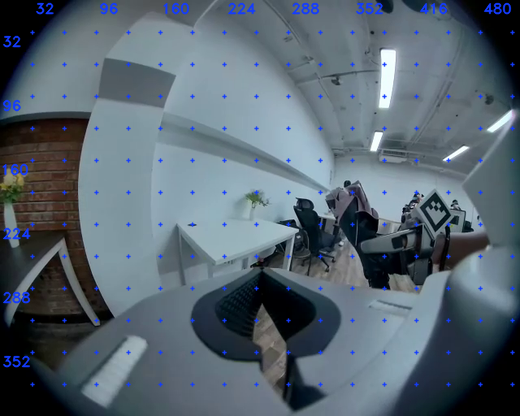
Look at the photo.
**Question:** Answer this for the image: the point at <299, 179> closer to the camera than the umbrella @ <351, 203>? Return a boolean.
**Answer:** false

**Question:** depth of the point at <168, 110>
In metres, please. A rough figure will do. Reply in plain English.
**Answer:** The point at <168, 110> sits about 0.5 meters away.

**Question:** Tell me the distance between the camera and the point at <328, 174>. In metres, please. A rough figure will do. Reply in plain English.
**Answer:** It's about 3.5 meters away.

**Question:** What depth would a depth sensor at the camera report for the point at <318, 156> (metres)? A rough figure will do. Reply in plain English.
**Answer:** About 2.6 meters.

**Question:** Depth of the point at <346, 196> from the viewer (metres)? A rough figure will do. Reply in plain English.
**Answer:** It's 0.2 meters away.

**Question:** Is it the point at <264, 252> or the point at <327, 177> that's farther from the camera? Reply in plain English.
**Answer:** The point at <327, 177> is the farther one.

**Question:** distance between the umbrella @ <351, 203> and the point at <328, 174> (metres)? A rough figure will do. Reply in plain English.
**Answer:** My estimate is 4.0 meters.

